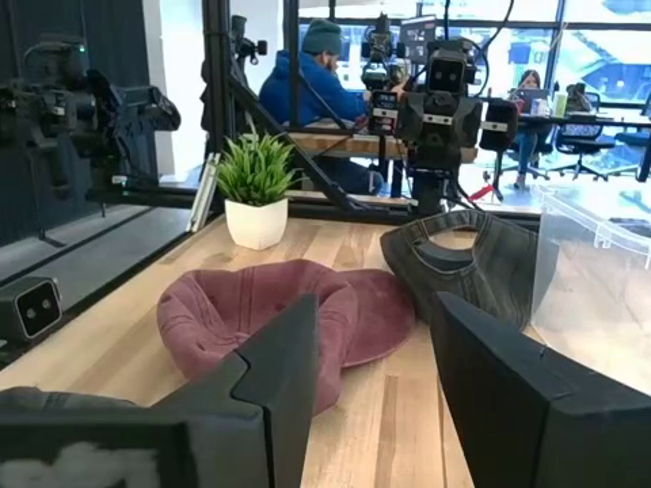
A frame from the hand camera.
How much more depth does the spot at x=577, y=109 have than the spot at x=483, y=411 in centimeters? Relative to the spot at x=483, y=411, the spot at x=577, y=109 is further back by 343.5 cm.
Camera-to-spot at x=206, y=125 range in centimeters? The range from the camera to the spot at x=206, y=125 is 77.6 cm.
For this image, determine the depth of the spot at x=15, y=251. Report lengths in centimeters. Relative to the camera, the spot at x=15, y=251 sits at a depth of 276.8 cm.
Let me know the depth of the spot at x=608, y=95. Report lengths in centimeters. The spot at x=608, y=95 sits 360.1 cm from the camera.
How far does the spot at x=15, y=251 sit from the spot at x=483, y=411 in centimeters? Between the spot at x=483, y=411 and the spot at x=15, y=251, the distance is 331.5 cm.
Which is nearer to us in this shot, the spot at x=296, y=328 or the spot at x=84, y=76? Depth-wise, of the spot at x=296, y=328 and the spot at x=84, y=76, the nearer is the spot at x=296, y=328.
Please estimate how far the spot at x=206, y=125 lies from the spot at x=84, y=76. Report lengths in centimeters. Measured in 3D, the distance from the spot at x=206, y=125 to the spot at x=84, y=76 is 22.1 cm.
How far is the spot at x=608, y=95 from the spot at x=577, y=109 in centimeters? The distance from the spot at x=608, y=95 to the spot at x=577, y=109 is 37.0 cm.
